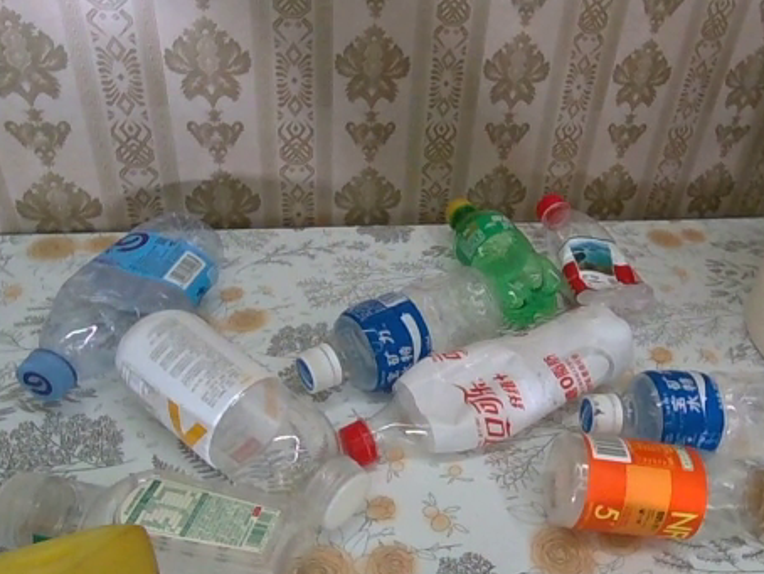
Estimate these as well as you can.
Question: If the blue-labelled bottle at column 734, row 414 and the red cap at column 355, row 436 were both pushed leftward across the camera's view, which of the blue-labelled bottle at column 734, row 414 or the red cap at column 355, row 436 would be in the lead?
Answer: the red cap

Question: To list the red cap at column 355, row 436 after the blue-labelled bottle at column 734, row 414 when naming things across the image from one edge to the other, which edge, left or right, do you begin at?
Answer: right

